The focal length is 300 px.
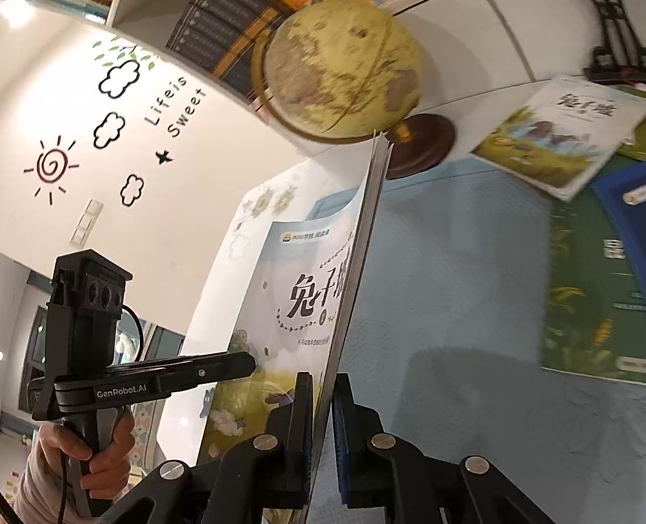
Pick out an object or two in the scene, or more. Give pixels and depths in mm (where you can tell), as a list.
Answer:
- yellowed globe [342, 76]: 261 mm
- white bookshelf [484, 20]
- blue mat [450, 272]: 270 mm

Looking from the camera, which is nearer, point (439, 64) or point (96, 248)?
point (439, 64)

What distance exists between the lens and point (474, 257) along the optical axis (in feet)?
0.848

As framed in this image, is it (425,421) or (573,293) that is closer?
(573,293)

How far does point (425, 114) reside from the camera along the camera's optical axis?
418 mm

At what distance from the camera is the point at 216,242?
5.382ft

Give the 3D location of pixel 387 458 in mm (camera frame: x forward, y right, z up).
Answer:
(63, 17, -49)

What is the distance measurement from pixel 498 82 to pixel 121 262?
163.8 centimetres

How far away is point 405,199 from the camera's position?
1.205ft

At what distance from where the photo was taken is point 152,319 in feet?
4.624

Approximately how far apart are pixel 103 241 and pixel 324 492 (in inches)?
61.16

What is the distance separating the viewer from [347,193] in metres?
0.479

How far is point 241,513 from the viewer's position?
4.3cm

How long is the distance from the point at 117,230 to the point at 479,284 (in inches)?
63.64

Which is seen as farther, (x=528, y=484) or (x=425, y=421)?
(x=425, y=421)

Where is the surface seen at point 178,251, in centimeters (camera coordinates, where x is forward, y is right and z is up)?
(150.5, -77.6, 7.4)

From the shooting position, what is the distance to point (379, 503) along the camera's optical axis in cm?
5.7

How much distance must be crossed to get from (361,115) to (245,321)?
244mm
